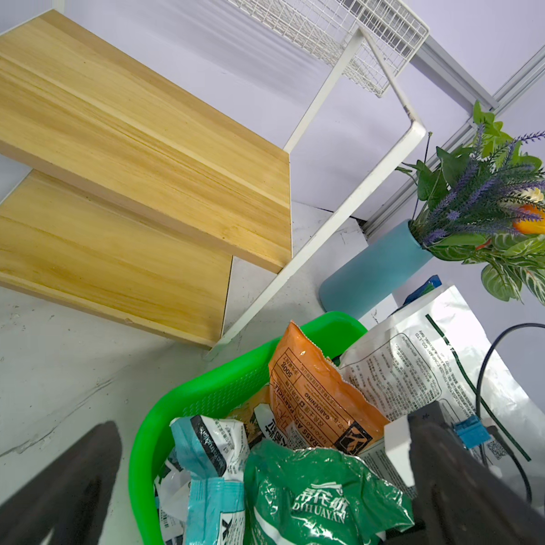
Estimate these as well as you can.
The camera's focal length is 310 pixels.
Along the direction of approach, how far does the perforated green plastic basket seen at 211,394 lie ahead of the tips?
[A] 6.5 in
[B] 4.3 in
A
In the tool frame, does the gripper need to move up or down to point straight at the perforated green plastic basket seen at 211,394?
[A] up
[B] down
B
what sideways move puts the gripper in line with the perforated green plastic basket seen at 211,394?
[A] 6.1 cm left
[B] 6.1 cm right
A
